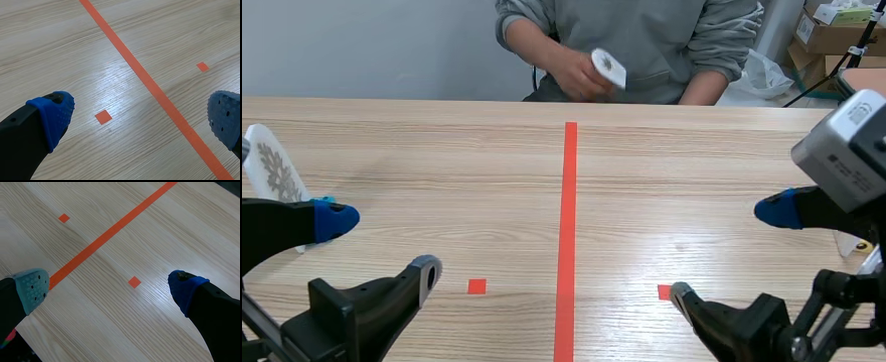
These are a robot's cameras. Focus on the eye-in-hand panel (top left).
Q: Is the breadth of the small orange-red tape square at (103,116) smaller than 1 cm? Yes or no?
A: No.
Q: Give me the depth of the small orange-red tape square at (103,116).
A: 30.8 cm.
